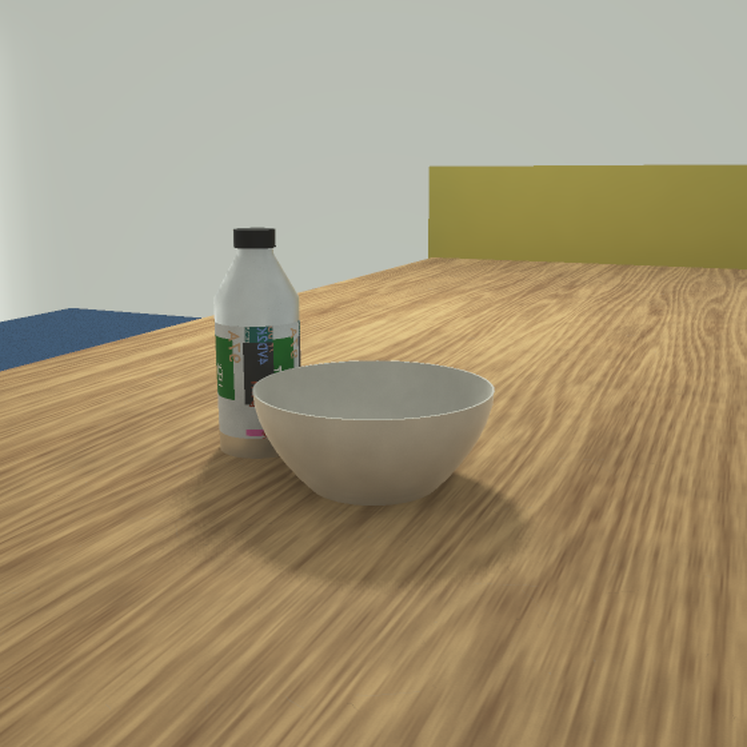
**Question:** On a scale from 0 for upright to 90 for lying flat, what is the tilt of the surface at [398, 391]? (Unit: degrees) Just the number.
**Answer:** 21

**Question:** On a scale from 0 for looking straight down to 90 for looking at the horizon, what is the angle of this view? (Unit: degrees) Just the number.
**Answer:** 77

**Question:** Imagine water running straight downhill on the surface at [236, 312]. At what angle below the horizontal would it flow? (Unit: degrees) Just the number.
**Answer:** 90

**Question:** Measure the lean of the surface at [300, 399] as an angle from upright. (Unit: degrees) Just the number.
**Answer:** 22

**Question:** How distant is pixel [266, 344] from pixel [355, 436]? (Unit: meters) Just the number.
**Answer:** 0.14

